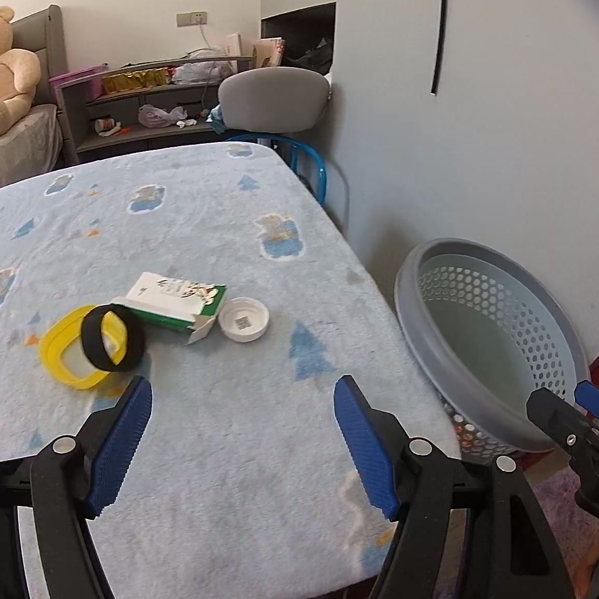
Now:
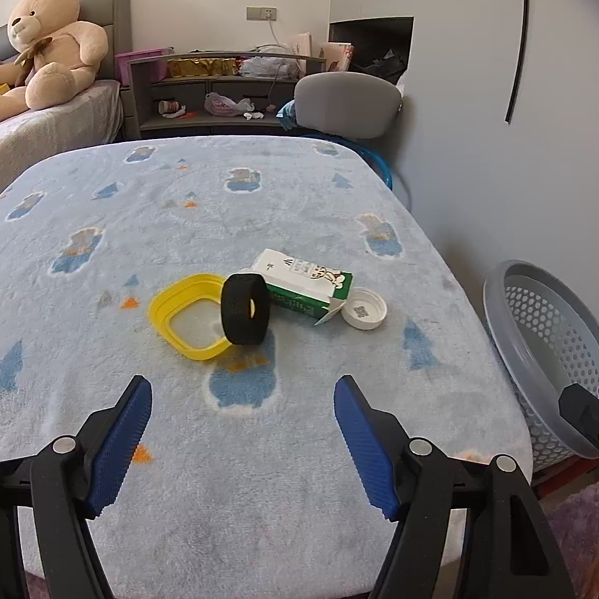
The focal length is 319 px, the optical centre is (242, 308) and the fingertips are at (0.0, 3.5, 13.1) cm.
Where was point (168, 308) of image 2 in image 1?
[58, 343]
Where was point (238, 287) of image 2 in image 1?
[93, 320]
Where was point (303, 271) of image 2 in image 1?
[174, 290]
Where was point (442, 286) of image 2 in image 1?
[346, 280]
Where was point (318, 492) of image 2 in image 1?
[187, 512]
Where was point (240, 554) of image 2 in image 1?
[119, 567]
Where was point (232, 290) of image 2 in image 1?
[89, 324]
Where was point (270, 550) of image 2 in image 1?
[145, 565]
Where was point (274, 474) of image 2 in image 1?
[145, 494]
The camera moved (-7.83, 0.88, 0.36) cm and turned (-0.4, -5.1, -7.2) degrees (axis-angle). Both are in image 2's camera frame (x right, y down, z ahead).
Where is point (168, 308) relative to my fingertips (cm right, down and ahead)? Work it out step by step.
In image 1: (58, 343)
Lens distortion: too large to triangulate
Depth: about 24.9 cm
Right of the camera = (x - centre x) * depth / focal length = (168 - 242) * 24.9 / 319 = -5.8 cm
Down from the camera = (y - centre y) * depth / focal length = (308 - 308) * 24.9 / 319 = 0.0 cm
Offset = (right, down, depth) - fingertips = (-5.8, 0.0, 24.9) - (0.0, 3.5, 13.1) = (-5.8, -3.5, 11.8) cm
Between the fingers? no
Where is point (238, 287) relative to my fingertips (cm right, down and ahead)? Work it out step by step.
In image 1: (93, 320)
Lens distortion: too large to triangulate
Depth: about 19.8 cm
Right of the camera = (x - centre x) * depth / focal length = (238 - 242) * 19.8 / 319 = -0.2 cm
Down from the camera = (y - centre y) * depth / focal length = (287 - 308) * 19.8 / 319 = -1.3 cm
Offset = (right, down, depth) - fingertips = (-0.2, -1.3, 19.8) - (0.0, 3.5, 13.1) = (-0.2, -4.8, 6.7) cm
Between the fingers? no
